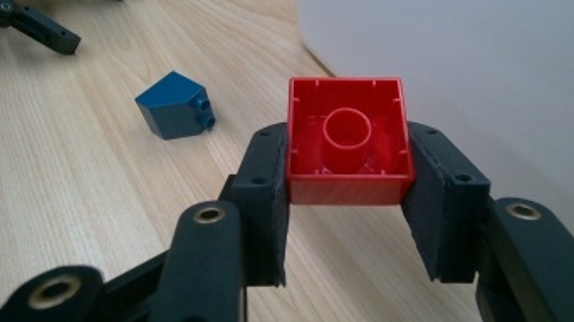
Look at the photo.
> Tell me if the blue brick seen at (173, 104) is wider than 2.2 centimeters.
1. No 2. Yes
2.
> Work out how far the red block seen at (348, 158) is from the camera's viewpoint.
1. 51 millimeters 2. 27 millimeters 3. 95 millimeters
3.
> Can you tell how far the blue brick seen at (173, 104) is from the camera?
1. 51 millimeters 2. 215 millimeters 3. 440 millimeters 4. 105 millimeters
2.
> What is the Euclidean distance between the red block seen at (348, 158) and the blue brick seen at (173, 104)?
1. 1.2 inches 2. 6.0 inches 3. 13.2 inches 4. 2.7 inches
2.
